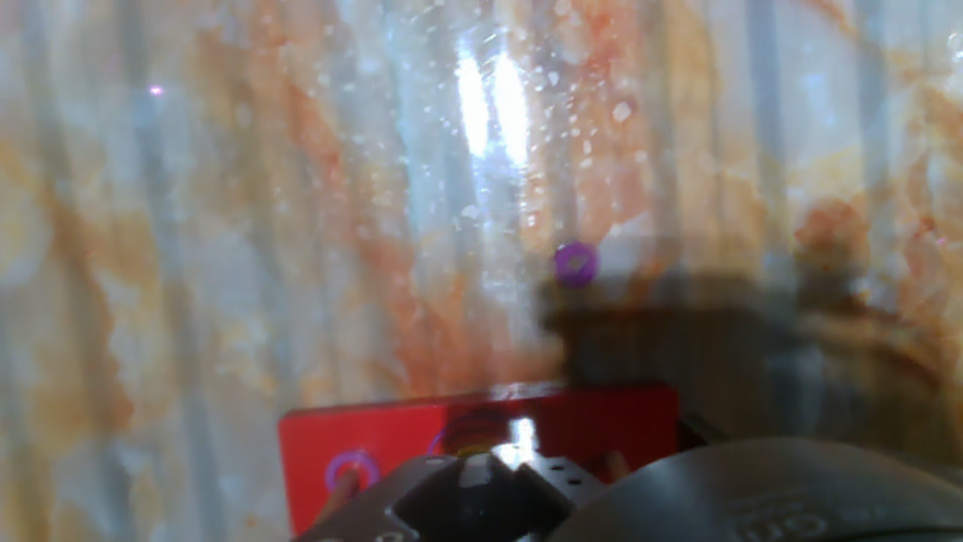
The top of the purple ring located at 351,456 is 1.5 cm above the tabletop.
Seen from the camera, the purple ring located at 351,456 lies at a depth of 30.6 cm.
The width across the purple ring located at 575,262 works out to 1.8 cm.
